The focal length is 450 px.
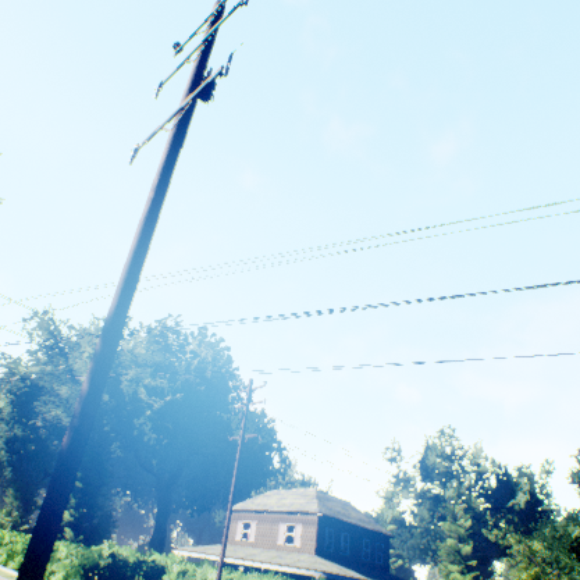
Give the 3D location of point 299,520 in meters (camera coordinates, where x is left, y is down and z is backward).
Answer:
(-0.66, 18.17, -32.74)

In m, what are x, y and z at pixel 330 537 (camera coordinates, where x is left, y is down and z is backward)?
(-3.07, 19.64, -33.08)

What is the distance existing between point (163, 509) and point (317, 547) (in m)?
41.1

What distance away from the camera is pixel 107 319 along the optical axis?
4.86 meters

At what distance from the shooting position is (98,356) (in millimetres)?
4576

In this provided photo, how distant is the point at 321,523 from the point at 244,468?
28934 millimetres

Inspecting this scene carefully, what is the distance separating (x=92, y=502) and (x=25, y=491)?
57.7ft

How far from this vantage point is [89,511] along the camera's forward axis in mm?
55179

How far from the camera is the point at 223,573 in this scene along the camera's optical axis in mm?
19489

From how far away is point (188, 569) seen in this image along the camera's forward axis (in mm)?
21093

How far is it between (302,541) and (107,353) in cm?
3283

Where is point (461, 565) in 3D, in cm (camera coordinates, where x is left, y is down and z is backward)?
(-2567, 4223, -6531)

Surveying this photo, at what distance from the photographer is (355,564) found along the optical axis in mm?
33435

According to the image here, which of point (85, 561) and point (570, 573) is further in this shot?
point (570, 573)

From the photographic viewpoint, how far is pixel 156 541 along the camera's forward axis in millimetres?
60071

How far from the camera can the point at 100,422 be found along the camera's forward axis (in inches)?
2561

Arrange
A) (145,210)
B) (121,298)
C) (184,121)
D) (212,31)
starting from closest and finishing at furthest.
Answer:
1. (121,298)
2. (145,210)
3. (184,121)
4. (212,31)

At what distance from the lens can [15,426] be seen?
6152 cm

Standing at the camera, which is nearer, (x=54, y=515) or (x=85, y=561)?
(x=54, y=515)

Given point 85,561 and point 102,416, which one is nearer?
point 85,561

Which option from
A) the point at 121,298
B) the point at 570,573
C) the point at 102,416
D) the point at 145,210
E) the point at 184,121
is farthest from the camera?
the point at 102,416

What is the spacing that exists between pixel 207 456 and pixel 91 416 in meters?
63.7

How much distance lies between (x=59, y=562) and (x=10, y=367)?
45.3 meters
